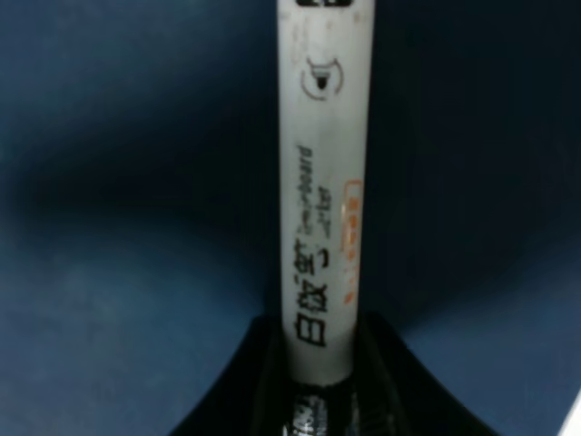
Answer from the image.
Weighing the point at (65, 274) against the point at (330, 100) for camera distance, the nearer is the point at (330, 100).
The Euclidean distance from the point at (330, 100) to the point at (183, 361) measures 7.5 cm.
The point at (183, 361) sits 13.0 cm from the camera.
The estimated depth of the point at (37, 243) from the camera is 11.5 cm.
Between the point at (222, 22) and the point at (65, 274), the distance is 6.2 cm.
